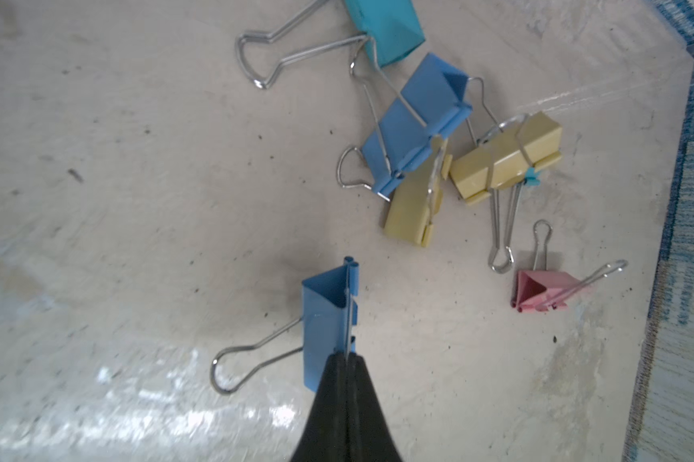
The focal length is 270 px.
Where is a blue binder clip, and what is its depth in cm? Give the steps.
Location: (380, 7)
Edges: (235, 47), (415, 13)
Size in pixels = √((415 − 235)² + (47 − 13)²) = 183 px
Physical size ≈ 8.1 cm
Depth = focal length × physical size / size in pixels = 270 × 8.1 / 183 = 12.0 cm
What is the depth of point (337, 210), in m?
0.135
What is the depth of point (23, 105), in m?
0.090
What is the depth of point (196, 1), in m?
0.106
